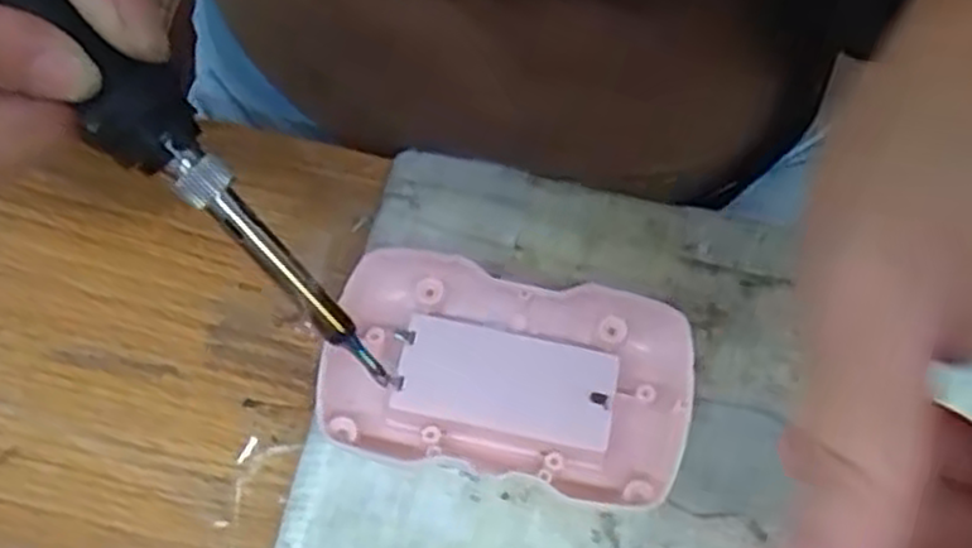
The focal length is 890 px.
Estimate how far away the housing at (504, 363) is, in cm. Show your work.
Opposite edges: (321, 348), (689, 428)
Actual size ≈ 9.5 cm
Size in pixels = √((689 - 321)² + (428 - 348)²) = 377 px
Distance from the camera = focal length × actual size / size in pixels = 890 × 9.5 / 377 = 22.4 cm
